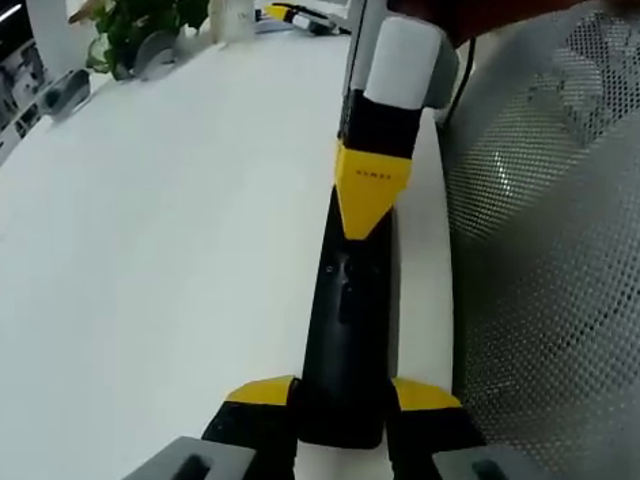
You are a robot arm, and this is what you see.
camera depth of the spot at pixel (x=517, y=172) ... 5.4 in
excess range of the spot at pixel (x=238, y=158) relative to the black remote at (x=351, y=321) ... 4.0 in
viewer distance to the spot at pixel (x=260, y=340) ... 5.5 in
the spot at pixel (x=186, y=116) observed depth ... 11.1 in
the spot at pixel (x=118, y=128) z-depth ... 11.8 in
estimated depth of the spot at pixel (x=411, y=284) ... 5.9 in
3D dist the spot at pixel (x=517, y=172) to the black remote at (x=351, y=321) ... 5.0 in
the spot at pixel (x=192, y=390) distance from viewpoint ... 4.9 in
